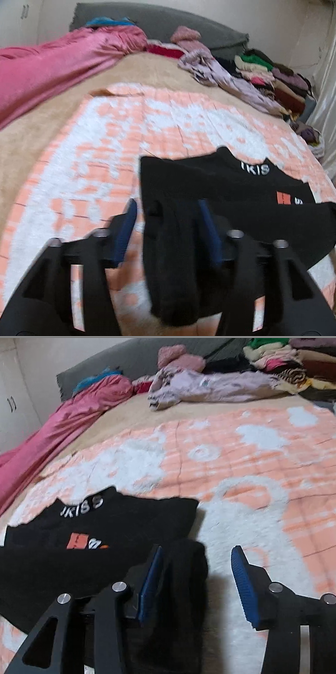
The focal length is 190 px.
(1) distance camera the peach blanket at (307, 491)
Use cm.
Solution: 19.8 cm
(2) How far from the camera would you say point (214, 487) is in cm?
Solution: 25.8 cm
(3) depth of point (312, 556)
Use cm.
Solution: 13.9 cm
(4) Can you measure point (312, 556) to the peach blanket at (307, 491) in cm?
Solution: 10.0 cm
